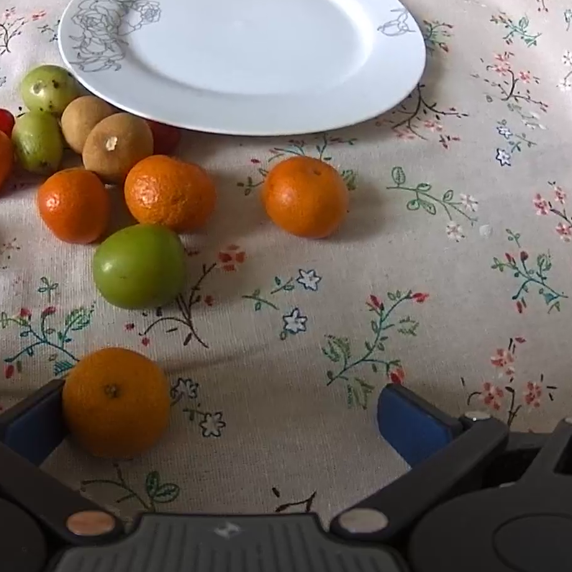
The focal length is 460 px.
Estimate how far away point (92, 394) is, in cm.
12.7
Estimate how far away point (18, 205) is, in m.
0.187
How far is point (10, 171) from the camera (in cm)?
18.4
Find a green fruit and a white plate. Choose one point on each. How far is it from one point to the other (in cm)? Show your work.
Green fruit: at (137, 266), depth ≈ 14.9 cm
White plate: at (240, 38), depth ≈ 23.1 cm
Gap across the image ≈ 13.3 cm
Depth gap = 23.1 − 14.9 = 8.2 cm
Straight-line distance = √(gap across the image² + depth gap²) = √(13.3² + 8.2²) = 15.6 cm
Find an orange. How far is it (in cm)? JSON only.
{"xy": [116, 394], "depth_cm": 12.8}
